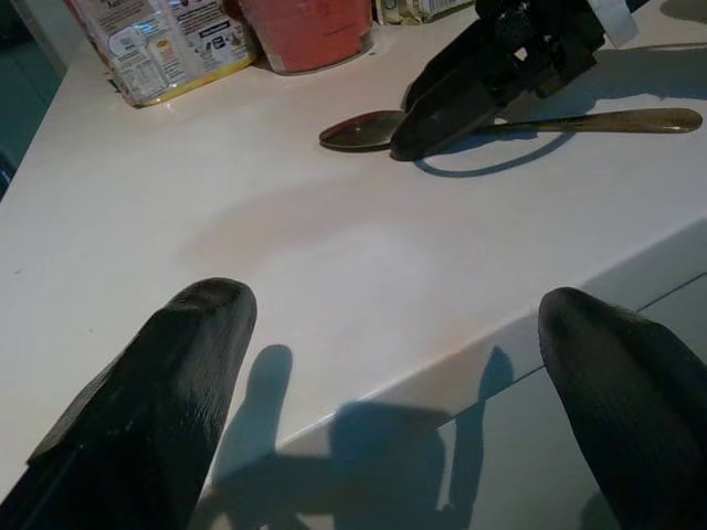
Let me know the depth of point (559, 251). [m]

It's about 0.161 m away.

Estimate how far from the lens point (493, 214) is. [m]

I'd estimate 0.184 m.

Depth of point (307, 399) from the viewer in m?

The camera is 0.139 m from point (307, 399).

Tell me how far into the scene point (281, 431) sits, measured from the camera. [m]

Close to 0.134 m.

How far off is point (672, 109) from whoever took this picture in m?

Approximately 0.208 m.

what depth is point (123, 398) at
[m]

I'd say 0.062 m.

